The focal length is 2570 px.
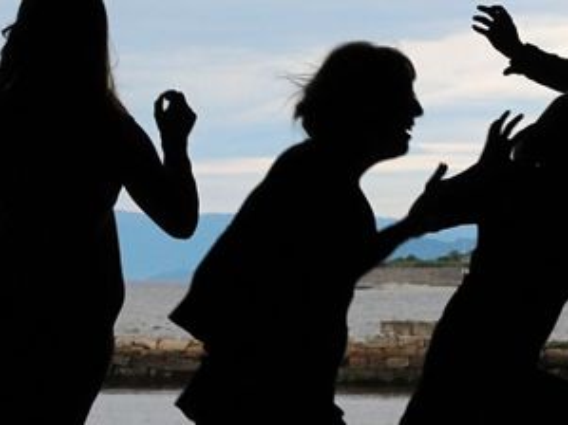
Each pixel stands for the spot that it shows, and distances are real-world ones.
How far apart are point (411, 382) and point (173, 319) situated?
45.8ft

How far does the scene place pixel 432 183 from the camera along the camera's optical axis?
670 centimetres

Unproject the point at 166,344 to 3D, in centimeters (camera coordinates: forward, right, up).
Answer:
(2260, -103, -116)

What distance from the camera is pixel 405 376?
2094 cm

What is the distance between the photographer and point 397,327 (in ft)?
125

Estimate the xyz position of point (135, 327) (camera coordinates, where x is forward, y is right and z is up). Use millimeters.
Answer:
(58664, -3372, -2616)

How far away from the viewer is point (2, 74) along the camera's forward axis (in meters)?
7.07

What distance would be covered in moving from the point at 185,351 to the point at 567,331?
119 ft

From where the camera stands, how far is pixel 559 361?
22944mm

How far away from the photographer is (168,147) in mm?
6890

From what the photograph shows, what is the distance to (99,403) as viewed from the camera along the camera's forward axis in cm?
1754

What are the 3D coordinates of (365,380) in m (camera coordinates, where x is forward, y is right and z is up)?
(20.74, 0.66, -1.36)

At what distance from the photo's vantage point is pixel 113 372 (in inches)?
837

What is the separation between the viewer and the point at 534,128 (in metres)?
6.74
